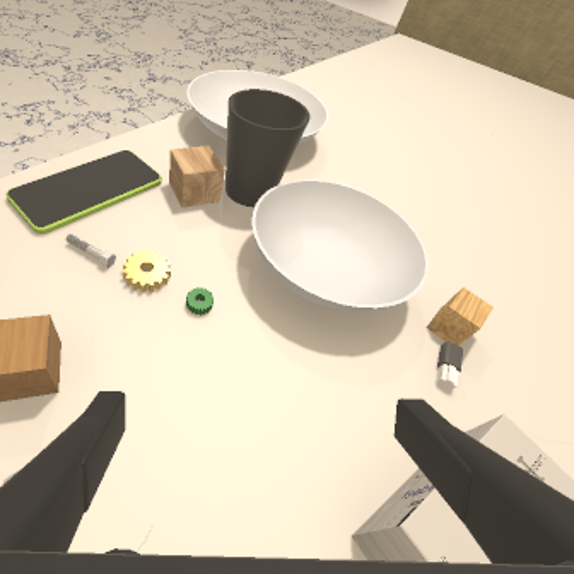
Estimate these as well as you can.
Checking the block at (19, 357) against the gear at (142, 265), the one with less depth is the block.
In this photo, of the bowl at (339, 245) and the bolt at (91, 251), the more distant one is the bowl.
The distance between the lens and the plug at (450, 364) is 31.4 cm.
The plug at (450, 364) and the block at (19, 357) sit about 30.7 cm from each other.
